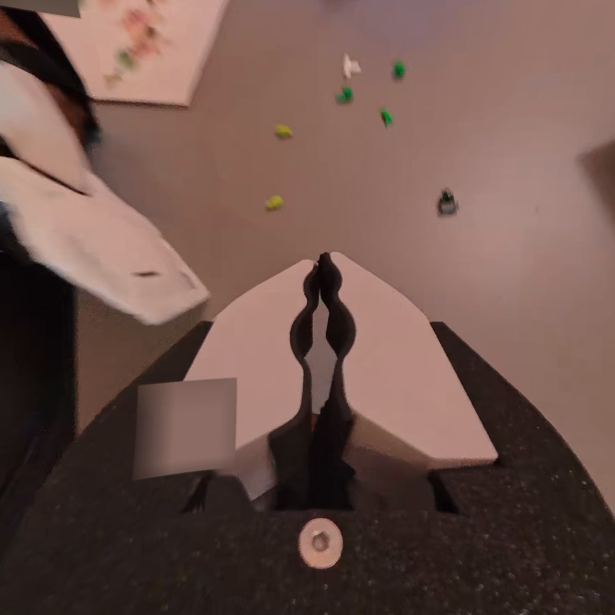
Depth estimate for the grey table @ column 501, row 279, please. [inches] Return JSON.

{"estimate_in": 8}

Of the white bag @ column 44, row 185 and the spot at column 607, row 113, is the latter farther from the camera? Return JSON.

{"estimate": true}

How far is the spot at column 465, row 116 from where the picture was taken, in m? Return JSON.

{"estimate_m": 0.23}

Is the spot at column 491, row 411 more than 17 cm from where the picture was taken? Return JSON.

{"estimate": false}

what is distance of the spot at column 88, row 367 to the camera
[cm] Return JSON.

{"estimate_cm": 21}

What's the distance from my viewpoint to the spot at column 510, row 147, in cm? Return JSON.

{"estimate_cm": 21}

